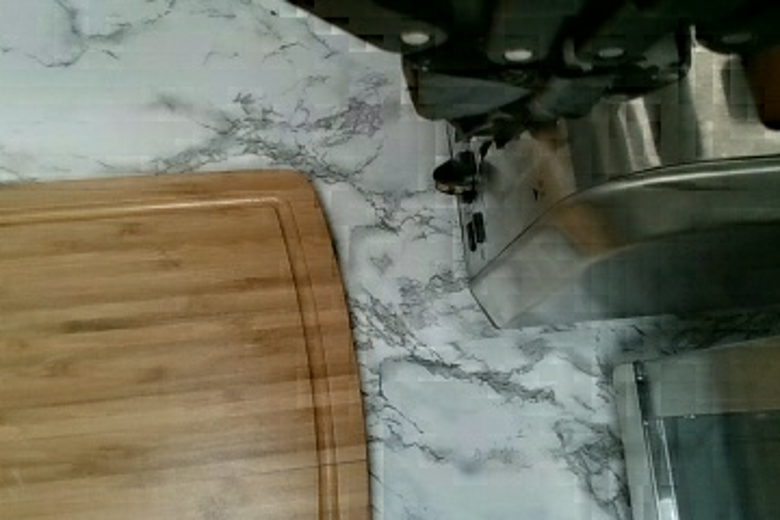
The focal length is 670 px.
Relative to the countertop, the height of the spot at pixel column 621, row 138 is 18 cm.
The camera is 38 cm above the countertop.
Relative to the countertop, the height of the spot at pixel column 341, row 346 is 2 cm.
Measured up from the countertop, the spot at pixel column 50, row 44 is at 0 cm.
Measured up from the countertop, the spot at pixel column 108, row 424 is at 2 cm.
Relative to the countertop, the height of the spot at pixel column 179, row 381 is 2 cm.
